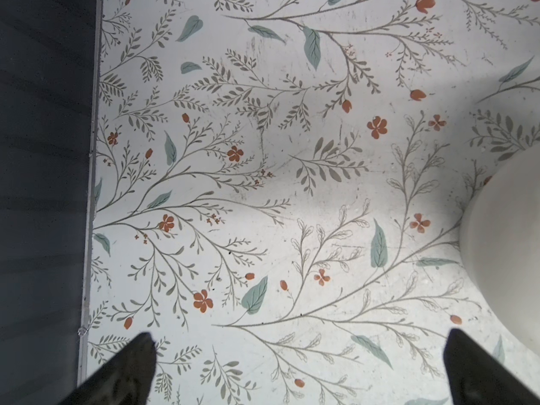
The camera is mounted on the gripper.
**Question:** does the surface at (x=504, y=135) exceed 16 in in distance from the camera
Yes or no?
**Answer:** No.

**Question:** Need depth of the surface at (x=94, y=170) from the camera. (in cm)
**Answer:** That's 31.7 cm.

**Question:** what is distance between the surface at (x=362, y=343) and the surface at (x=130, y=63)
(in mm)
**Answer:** About 336 mm.

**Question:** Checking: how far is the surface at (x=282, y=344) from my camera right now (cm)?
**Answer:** The surface at (x=282, y=344) sits about 24.5 cm away.

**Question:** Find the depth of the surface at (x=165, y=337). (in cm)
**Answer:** The depth is 27.9 cm.

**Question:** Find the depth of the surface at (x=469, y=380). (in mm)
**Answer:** Its depth is about 80 mm.

